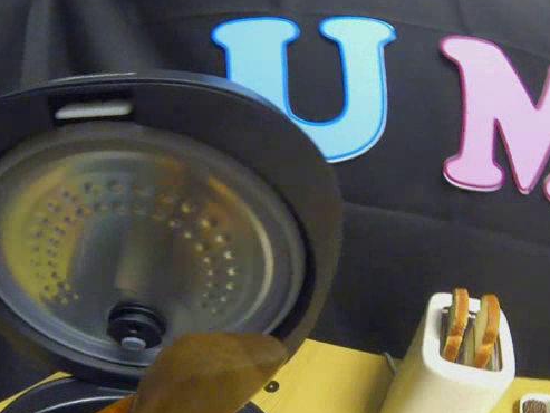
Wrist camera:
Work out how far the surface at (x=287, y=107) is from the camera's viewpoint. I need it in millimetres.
approx. 616 mm
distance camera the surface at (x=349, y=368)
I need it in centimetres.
approx. 52.4 cm
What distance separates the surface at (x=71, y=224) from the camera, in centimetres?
approx. 15.6 cm
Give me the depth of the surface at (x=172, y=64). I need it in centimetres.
approx. 62.1 cm
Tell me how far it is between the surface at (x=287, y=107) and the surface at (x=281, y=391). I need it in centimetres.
approx. 51.4 cm
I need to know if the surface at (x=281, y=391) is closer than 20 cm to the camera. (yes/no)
no
